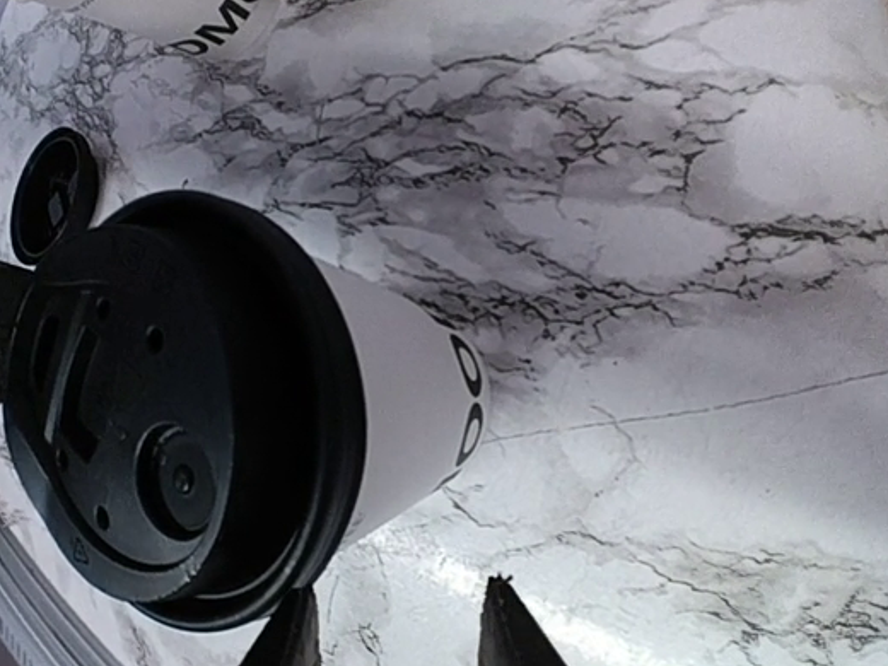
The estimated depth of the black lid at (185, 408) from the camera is 3 inches.
